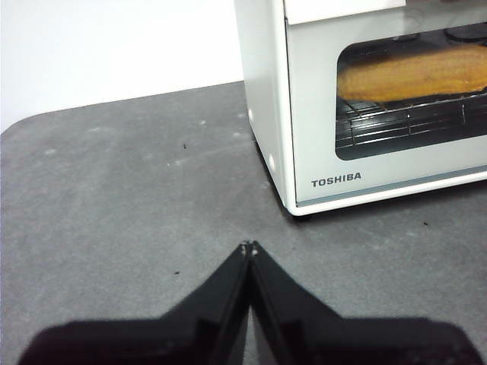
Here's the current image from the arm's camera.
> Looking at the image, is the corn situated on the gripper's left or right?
Right.
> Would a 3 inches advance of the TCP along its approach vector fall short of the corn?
Yep.
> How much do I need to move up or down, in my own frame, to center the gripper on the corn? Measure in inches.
Up 2.3 inches.
